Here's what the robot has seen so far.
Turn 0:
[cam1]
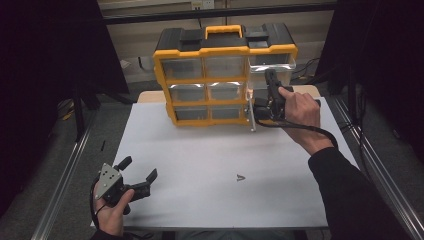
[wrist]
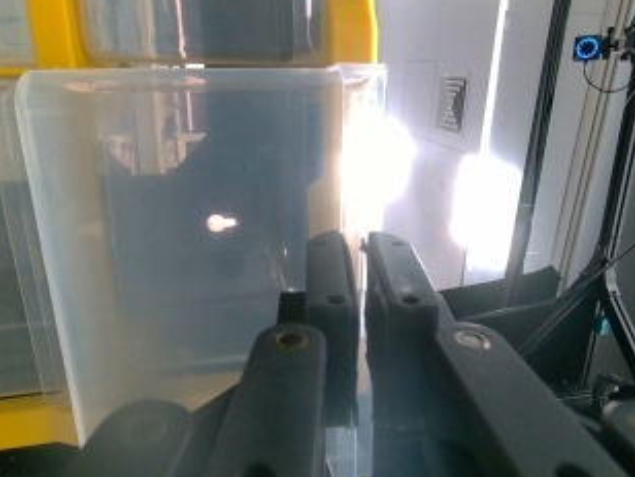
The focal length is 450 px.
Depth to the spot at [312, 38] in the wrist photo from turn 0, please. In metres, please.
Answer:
The depth is 0.15 m.
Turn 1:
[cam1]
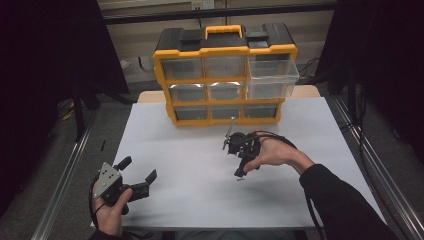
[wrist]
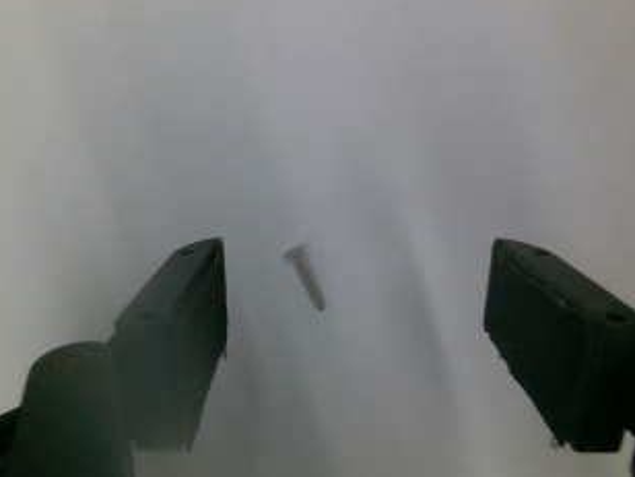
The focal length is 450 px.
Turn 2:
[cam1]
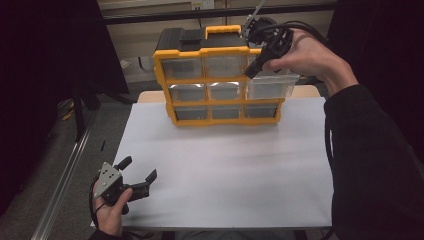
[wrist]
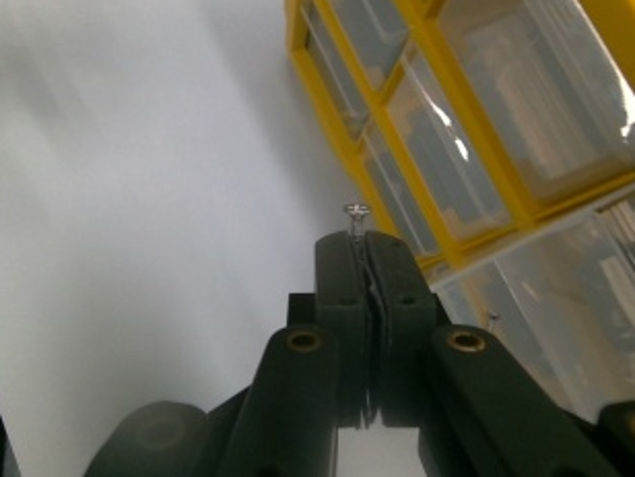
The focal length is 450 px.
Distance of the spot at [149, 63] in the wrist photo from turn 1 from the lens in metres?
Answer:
0.16 m from the camera.
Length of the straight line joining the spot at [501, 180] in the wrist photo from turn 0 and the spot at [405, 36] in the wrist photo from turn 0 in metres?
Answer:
Around 1.35 m, point to point.
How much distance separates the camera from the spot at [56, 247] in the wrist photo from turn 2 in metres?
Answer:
Maybe 0.40 m.
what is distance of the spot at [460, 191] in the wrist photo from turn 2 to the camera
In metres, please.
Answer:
I'd say 0.27 m.
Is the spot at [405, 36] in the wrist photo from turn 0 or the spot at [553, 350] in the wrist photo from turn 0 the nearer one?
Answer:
the spot at [553, 350] in the wrist photo from turn 0
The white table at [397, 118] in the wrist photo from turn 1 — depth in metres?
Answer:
It's 0.16 m away.
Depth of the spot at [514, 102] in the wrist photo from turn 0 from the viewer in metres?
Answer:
Maybe 2.39 m.
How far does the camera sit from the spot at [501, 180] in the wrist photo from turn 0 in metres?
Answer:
2.47 m from the camera.
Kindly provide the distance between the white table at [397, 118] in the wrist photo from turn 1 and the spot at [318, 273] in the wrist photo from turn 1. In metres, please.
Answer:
Looks like 0.06 m.
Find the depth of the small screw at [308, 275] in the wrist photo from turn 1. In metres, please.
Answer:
0.16 m, roughly.
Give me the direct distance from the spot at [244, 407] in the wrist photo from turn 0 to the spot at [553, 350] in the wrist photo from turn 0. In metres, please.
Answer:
1.53 m or so.
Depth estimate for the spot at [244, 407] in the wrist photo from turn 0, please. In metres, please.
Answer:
It's 0.06 m away.
